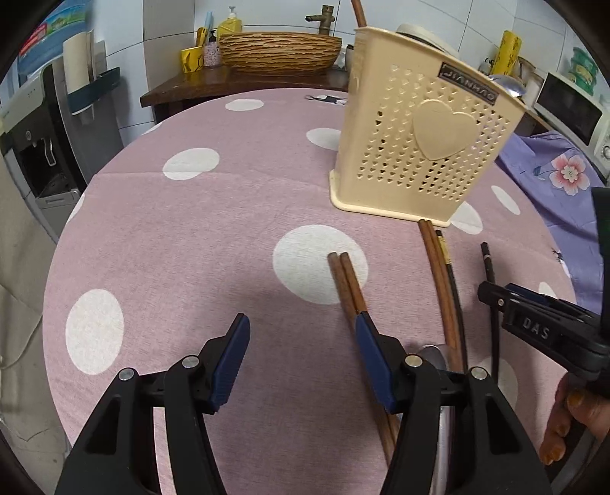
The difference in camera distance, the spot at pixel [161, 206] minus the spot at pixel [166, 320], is 5.6 cm.
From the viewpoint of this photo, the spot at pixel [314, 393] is 11.9 cm away.
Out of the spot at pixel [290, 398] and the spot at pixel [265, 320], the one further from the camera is the spot at pixel [265, 320].
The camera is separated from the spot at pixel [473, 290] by 17.2 cm.
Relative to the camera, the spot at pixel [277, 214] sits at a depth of 19.5 cm.
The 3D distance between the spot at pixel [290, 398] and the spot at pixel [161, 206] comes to 19.5 cm.
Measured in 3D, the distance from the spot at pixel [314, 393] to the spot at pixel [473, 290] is 16.5 cm.
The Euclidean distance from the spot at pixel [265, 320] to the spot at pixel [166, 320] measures 6.9 cm.
